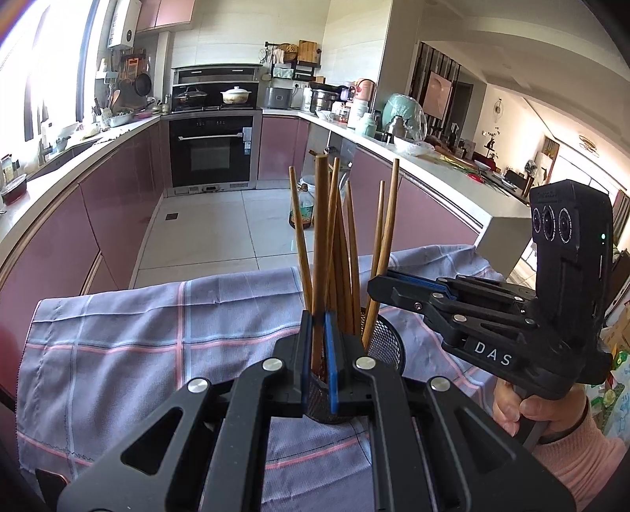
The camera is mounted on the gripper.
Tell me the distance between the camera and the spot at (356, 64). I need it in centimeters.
Roughly 147 centimetres.
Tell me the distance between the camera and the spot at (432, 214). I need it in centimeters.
Roughly 76 centimetres.
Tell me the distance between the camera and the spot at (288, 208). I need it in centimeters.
Roughly 204 centimetres.
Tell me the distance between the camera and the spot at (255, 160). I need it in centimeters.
Roughly 206 centimetres.
